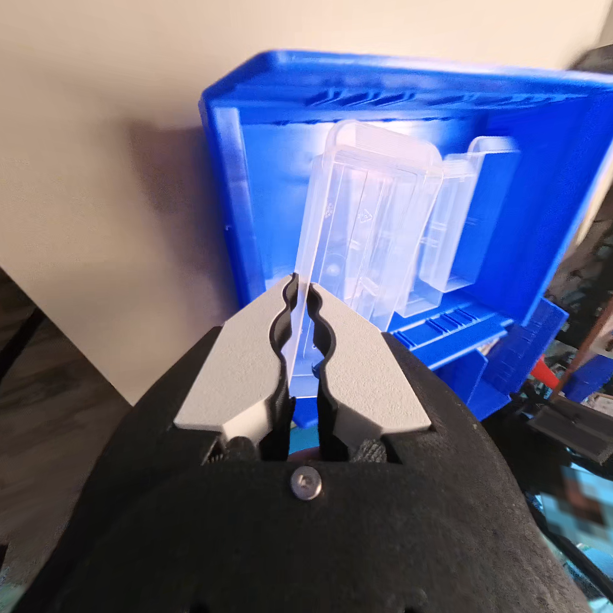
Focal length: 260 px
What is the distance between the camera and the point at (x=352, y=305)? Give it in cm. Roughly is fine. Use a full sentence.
The camera sees the point at (x=352, y=305) at a depth of 20cm.

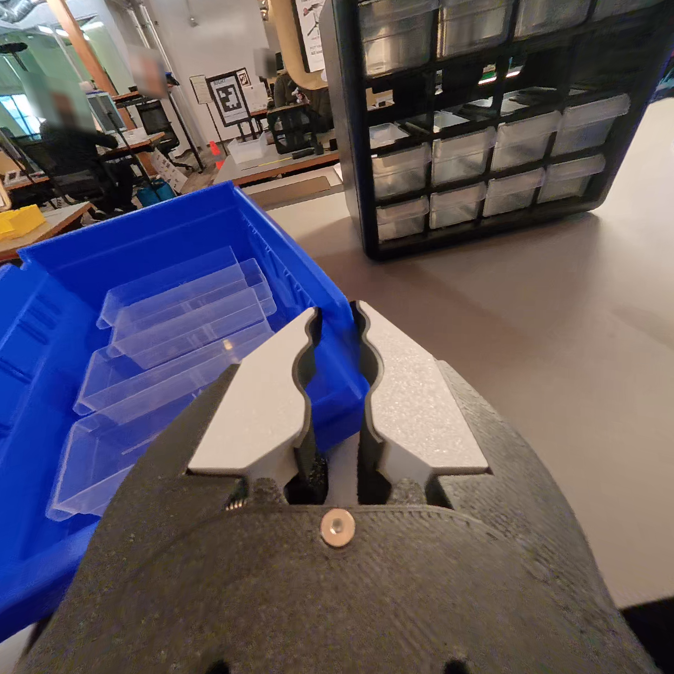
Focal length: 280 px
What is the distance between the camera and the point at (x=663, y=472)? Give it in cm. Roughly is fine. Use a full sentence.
The camera sees the point at (x=663, y=472) at a depth of 14cm.

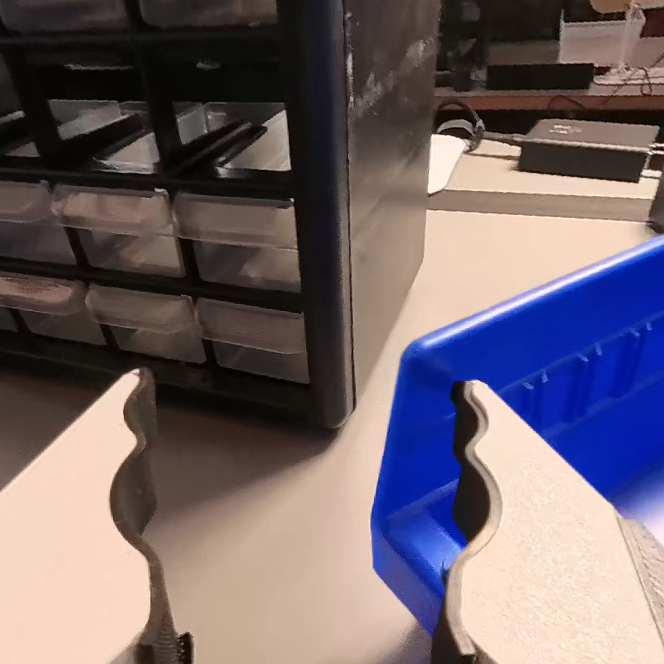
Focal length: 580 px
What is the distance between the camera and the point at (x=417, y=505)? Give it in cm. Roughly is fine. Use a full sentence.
The camera sees the point at (x=417, y=505) at a depth of 16cm.

